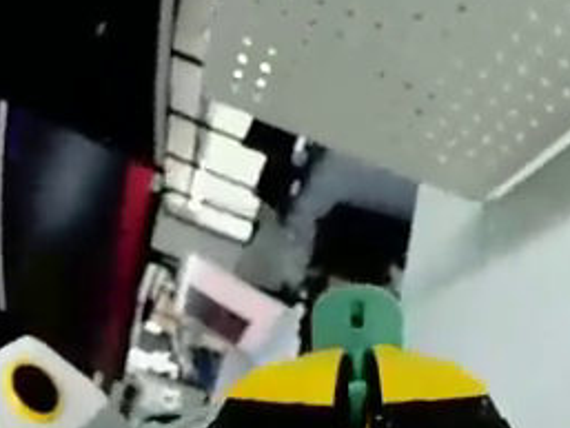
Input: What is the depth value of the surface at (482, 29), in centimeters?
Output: Roughly 33.0 centimeters.
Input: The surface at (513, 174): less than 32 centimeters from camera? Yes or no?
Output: No.
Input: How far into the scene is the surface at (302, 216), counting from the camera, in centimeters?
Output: Roughly 301.1 centimeters.
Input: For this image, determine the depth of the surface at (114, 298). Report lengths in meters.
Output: Roughly 0.891 meters.
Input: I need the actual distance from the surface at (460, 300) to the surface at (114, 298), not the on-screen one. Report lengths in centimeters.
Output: Roughly 65.5 centimeters.
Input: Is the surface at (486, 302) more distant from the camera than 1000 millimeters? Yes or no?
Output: No.
